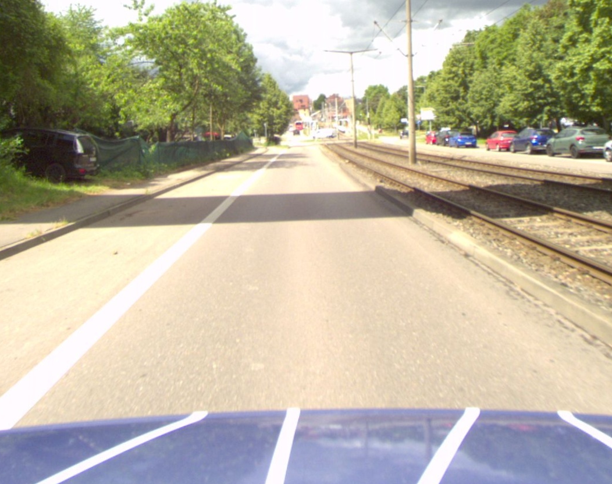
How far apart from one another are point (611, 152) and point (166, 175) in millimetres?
18948

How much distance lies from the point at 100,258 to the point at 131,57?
21.0 meters

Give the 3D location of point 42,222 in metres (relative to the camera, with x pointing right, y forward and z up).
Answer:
(-5.30, 10.60, 0.43)

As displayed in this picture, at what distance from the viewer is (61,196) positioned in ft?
44.1

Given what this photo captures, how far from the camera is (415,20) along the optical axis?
82.7ft

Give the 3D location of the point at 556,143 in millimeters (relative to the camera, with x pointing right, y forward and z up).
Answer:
(13108, 27605, 5223)

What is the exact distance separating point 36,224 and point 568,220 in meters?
9.86

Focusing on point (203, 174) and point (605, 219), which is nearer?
point (605, 219)

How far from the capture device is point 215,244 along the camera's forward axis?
28.5ft

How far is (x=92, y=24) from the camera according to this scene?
46.9 meters

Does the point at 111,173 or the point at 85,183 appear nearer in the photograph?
the point at 85,183

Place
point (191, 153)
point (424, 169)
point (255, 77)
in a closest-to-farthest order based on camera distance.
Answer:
1. point (424, 169)
2. point (191, 153)
3. point (255, 77)

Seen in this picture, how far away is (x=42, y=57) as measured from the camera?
726 inches

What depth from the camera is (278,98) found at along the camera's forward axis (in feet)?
219

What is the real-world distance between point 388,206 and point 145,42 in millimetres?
18170

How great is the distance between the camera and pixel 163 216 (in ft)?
39.0

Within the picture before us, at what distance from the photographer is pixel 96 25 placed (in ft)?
156

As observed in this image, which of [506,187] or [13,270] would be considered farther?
[506,187]

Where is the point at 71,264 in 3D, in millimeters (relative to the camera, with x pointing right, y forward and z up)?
(-3295, 7520, -285)

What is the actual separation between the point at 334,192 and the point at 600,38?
19.7m

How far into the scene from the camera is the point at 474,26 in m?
72.7

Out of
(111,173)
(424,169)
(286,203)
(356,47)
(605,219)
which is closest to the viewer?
(605,219)

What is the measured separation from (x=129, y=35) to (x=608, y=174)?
19.4 meters
